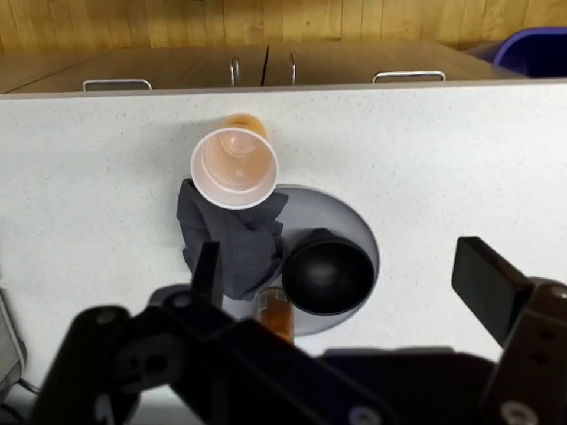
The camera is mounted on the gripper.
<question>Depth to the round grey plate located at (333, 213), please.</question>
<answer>0.601 meters</answer>
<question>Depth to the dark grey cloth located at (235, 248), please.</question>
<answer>0.522 meters</answer>
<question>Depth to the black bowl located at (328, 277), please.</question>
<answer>0.608 meters</answer>
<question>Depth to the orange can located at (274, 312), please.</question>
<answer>0.610 meters</answer>
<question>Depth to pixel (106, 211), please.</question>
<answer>0.601 meters</answer>
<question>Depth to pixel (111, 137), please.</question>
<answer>0.551 meters</answer>
